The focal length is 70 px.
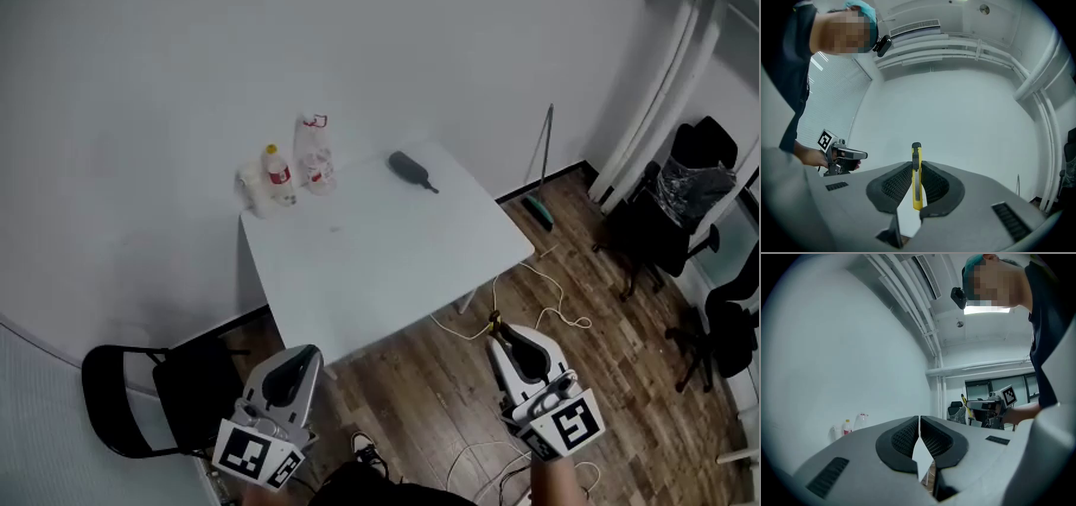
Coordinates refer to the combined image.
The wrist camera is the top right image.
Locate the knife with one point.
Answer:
(917, 179)

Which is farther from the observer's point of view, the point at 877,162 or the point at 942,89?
the point at 942,89

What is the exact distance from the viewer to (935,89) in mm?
1156

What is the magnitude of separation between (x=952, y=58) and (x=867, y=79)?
1.919m

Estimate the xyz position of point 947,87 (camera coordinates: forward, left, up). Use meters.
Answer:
(1.116, -0.485, 0.639)

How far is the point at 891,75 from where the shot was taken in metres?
1.629

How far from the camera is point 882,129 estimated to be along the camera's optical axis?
1109mm

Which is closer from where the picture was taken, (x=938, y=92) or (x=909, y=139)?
(x=909, y=139)

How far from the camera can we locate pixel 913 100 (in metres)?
1.171

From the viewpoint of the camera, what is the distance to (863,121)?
1.132m

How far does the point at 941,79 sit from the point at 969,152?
127.0cm

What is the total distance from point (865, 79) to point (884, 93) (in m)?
0.462

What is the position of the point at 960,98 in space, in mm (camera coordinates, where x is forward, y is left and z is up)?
(994, -626, 396)

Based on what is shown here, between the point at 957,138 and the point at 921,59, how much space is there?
1527mm

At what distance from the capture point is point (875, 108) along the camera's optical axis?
1.330 m

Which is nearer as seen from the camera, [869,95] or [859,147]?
[859,147]

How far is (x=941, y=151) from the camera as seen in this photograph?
828 millimetres

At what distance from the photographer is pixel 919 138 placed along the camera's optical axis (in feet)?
3.085
